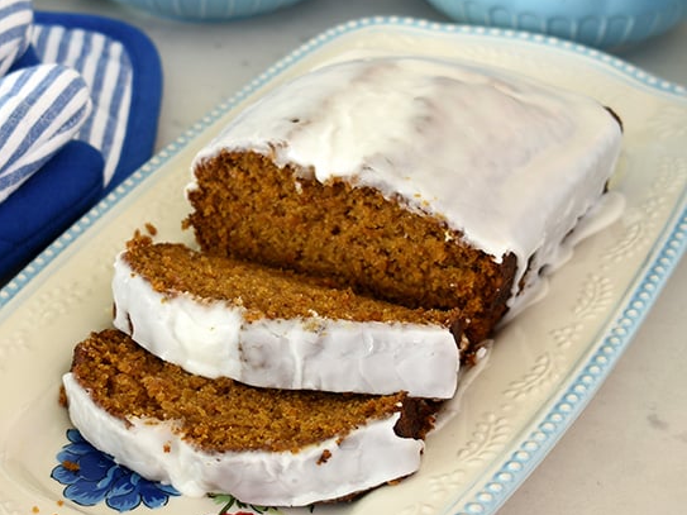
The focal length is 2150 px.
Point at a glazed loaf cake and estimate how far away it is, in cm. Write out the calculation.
Location: (406, 182)
Opposite edges: (190, 186), (607, 179)
Size in the image = √((607 − 190)² + (186 − 179)²) = 417 px
Physical size ≈ 15.1 cm
Distance from the camera = focal length × physical size ÷ size in the image = 2150 × 15.1 ÷ 417 = 77.9 cm
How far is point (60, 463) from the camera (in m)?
0.72
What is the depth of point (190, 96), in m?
0.92
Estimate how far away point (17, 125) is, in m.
0.79
